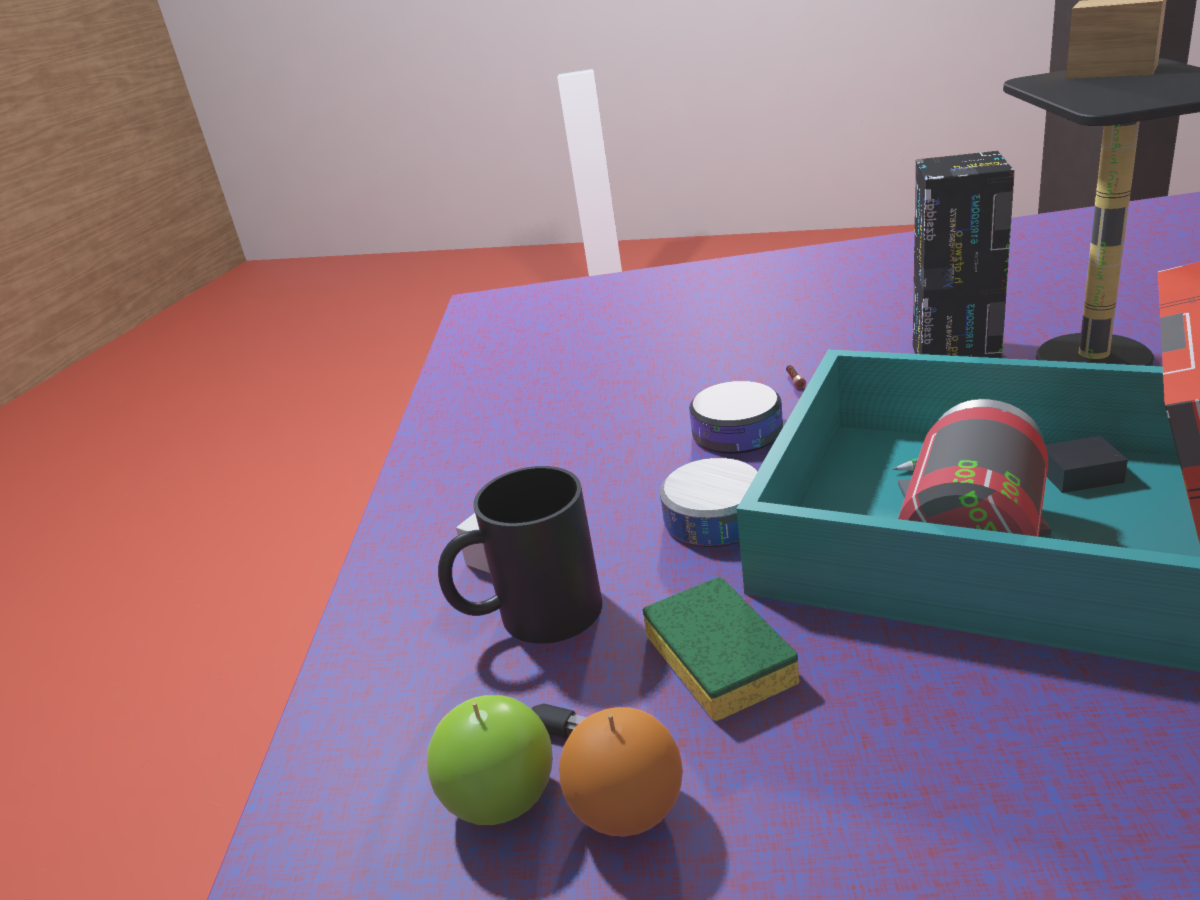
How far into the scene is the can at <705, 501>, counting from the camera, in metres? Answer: Around 0.739 metres
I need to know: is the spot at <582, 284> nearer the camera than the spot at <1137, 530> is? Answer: No
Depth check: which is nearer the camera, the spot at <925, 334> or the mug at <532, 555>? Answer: The mug at <532, 555>
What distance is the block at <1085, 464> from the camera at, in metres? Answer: Around 0.727 metres
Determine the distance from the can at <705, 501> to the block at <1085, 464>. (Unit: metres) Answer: Around 0.291 metres
